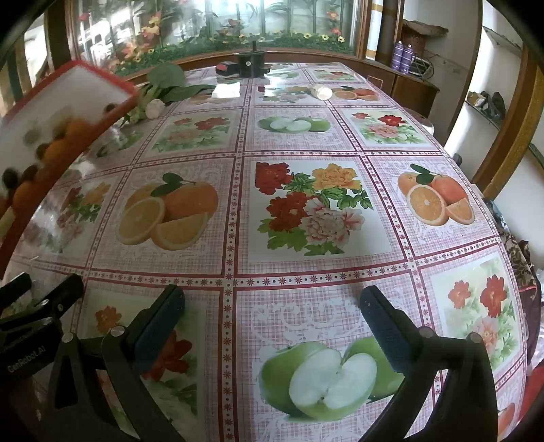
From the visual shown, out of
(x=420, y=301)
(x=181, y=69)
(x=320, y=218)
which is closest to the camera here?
(x=420, y=301)

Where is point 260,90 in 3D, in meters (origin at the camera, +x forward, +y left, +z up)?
(0.304, 0.017, 0.234)

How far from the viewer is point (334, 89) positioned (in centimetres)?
29.9

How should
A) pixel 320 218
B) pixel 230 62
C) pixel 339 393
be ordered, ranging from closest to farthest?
pixel 339 393
pixel 320 218
pixel 230 62

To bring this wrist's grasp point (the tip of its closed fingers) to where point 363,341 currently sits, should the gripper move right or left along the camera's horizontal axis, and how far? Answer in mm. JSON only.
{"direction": "right", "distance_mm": 49}

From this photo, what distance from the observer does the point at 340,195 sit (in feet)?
0.51

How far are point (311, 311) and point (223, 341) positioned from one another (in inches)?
1.99

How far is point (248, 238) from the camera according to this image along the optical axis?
135 millimetres

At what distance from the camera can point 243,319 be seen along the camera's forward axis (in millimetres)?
105

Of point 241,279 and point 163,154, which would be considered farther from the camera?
point 163,154

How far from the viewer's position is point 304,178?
16.7cm

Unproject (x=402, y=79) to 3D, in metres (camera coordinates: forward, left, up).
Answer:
(0.833, -0.796, 0.891)

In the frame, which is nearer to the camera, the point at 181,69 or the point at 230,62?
the point at 181,69

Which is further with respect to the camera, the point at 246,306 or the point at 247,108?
the point at 247,108

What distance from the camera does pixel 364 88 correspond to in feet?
0.98

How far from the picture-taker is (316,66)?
403mm

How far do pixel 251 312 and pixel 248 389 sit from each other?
0.144ft

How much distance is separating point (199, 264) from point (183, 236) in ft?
0.08

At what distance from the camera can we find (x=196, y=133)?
21.4 centimetres

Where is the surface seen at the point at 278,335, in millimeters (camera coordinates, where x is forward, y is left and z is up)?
(100, -4, -57)

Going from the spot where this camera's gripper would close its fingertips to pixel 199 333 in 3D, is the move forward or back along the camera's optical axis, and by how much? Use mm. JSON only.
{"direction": "back", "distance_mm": 30}

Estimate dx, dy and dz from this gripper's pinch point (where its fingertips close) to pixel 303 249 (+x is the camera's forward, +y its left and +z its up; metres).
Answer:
(0.001, -0.020, 0.022)

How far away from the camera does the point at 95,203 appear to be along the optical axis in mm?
155

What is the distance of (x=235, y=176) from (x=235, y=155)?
0.100 feet

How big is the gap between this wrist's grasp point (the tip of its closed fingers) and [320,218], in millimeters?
56

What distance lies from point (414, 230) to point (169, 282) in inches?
6.92

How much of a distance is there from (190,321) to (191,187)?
107mm
